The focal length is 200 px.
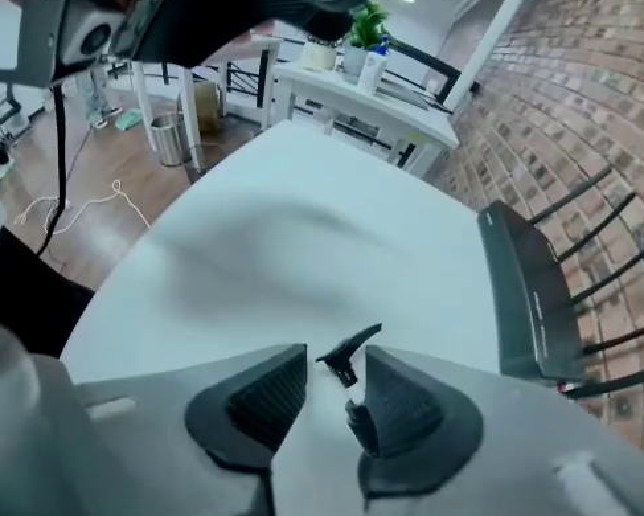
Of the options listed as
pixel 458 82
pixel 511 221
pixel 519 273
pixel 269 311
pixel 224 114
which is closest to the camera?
pixel 269 311

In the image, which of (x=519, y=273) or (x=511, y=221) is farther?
(x=511, y=221)

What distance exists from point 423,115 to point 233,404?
74.9cm

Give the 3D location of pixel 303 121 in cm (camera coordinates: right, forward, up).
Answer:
(-16.2, 139.9, 109.5)

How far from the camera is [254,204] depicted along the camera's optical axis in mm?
180

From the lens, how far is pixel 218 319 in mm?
128

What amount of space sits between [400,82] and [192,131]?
46.74 inches

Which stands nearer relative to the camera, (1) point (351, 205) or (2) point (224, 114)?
(1) point (351, 205)

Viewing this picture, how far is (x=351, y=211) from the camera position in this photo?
0.204 metres

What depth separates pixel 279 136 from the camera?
245 mm

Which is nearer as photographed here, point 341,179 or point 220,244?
point 220,244

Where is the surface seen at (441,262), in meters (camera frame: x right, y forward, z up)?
(0.131, 0.198, -0.006)

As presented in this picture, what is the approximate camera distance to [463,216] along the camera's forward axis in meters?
0.256

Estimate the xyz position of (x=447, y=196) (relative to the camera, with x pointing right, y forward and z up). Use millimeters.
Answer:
(198, 272, 96)

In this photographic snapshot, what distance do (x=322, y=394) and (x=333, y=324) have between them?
0.049 m

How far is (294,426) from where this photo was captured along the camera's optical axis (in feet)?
0.349

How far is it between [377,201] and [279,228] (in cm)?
12.0

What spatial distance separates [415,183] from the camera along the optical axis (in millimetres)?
266

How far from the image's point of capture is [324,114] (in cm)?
61.9

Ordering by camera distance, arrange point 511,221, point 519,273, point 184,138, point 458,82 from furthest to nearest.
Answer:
point 184,138 > point 458,82 > point 511,221 > point 519,273

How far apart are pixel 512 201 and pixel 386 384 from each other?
704 millimetres

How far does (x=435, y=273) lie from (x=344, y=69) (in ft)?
2.485

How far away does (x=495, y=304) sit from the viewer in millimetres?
184
